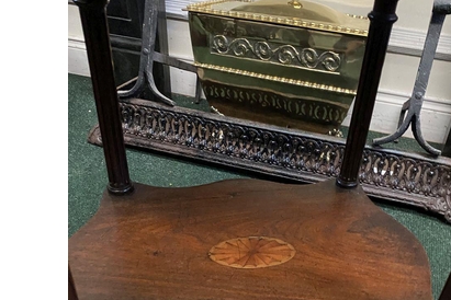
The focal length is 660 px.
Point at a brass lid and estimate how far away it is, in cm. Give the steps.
Pixel: (288, 12)
Endpoints: (189, 6), (367, 21)
Span in pixels = √((367 − 189)² + (21 − 6)²) = 179 px
True span ≈ 44.6 cm
Depth = focal length × true span / span in pixels = 660 × 44.6 / 179 = 164.4 cm
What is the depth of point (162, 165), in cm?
176.9
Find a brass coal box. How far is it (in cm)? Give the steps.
Pixel: (279, 59)
Endpoints: (191, 37), (358, 77)
Span in pixels = √((358 − 191)² + (77 − 37)²) = 172 px
True span ≈ 43.9 cm
Depth = focal length × true span / span in pixels = 660 × 43.9 / 172 = 168.5 cm
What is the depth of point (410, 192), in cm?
164.4
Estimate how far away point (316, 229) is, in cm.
122.5
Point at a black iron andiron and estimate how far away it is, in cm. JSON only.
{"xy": [423, 77], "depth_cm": 154.4}
